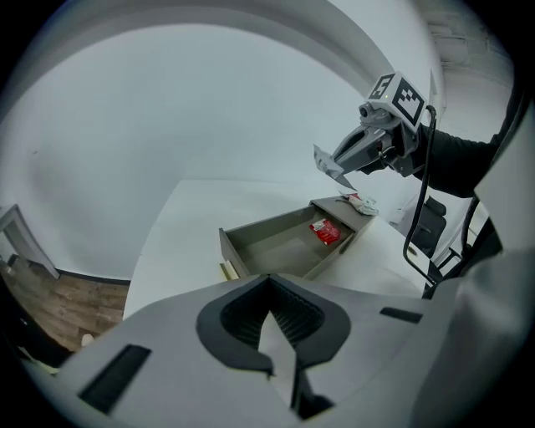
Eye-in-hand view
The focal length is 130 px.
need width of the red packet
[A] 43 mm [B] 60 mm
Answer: B
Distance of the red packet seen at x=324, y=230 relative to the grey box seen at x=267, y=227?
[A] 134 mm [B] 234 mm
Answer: A
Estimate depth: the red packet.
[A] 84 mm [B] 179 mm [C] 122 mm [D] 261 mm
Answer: D
